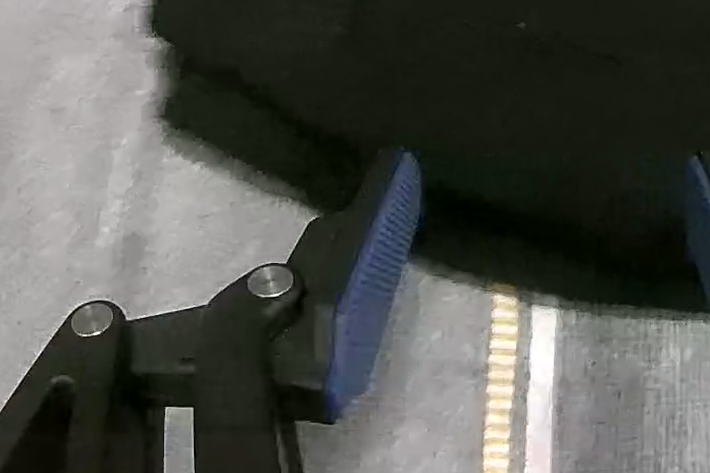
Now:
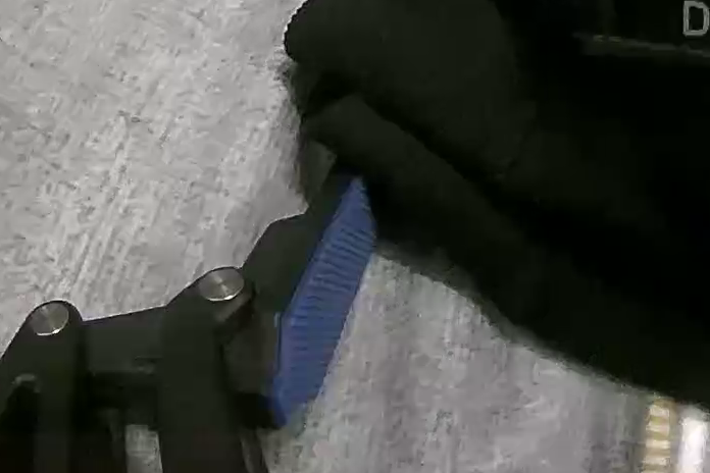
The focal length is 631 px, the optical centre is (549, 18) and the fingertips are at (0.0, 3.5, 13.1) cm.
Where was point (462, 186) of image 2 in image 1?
[300, 141]
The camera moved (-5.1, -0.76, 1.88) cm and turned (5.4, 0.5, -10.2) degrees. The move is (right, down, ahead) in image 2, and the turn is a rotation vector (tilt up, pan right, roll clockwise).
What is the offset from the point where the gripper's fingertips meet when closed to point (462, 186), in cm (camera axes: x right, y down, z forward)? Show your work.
Match in image 1: (300, 141)
Lens distortion: too large to triangulate
Depth by eye ~ 11.2 cm
Right of the camera = (x - centre x) * depth / focal length = (462 - 549) * 11.2 / 631 = -1.5 cm
Down from the camera = (y - centre y) * depth / focal length = (186 - 18) * 11.2 / 631 = 3.0 cm
Offset = (right, down, depth) - fingertips = (-1.5, 3.0, 11.2) - (0.0, 3.5, 13.1) = (-1.5, -0.5, -1.9) cm
Between the fingers? yes
